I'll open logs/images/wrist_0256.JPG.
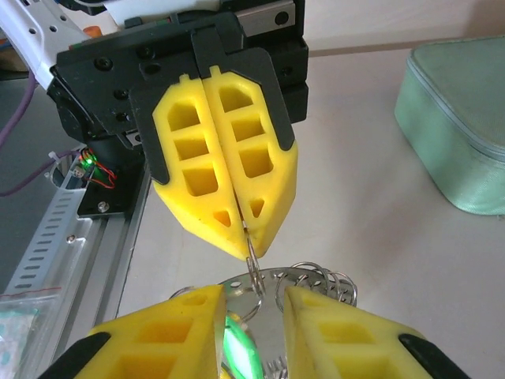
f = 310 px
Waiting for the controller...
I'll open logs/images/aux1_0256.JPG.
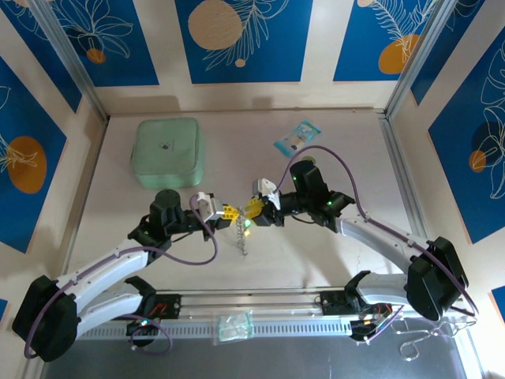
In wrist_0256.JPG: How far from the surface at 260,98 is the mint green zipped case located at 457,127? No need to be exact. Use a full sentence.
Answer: The distance of the mint green zipped case located at 457,127 from the surface at 260,98 is about 29 cm.
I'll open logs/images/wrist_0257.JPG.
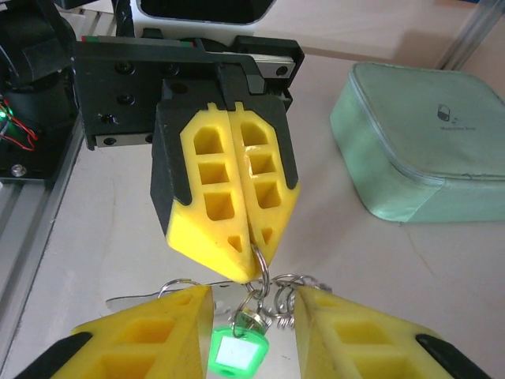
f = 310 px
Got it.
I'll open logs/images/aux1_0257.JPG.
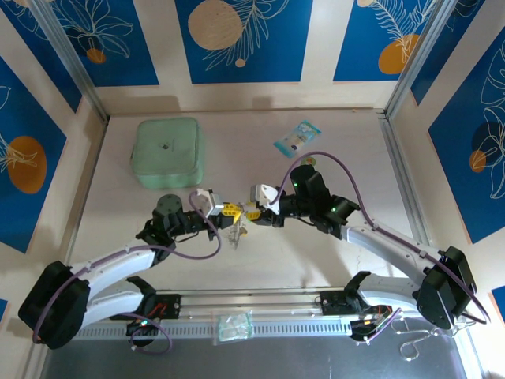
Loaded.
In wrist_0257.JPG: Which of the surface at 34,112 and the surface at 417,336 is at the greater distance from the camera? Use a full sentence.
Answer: Comparing the surface at 417,336 and the surface at 34,112, the more distant object is the surface at 34,112.
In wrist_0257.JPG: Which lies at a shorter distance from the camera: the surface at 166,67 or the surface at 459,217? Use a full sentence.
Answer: Looking at the surface at 166,67 and the surface at 459,217, what sits nearer the lens is the surface at 166,67.
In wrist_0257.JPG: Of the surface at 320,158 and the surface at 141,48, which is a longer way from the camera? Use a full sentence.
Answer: Of the surface at 320,158 and the surface at 141,48, the camera is farther from the surface at 320,158.
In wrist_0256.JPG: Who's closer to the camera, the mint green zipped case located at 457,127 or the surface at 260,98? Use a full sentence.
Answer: Between the surface at 260,98 and the mint green zipped case located at 457,127, the nearer to the camera turns out to be the surface at 260,98.
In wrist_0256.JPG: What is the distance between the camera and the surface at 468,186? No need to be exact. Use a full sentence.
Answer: The camera sees the surface at 468,186 at a depth of 32 cm.
